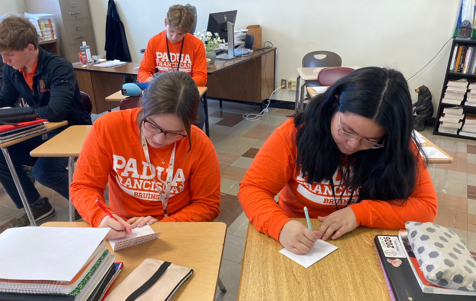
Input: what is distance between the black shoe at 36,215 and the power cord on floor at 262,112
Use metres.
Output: 2.19 m
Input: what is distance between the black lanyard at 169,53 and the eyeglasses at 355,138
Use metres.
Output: 1.83 m
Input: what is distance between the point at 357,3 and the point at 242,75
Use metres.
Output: 1.13 m
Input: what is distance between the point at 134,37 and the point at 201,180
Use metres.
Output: 3.34 m
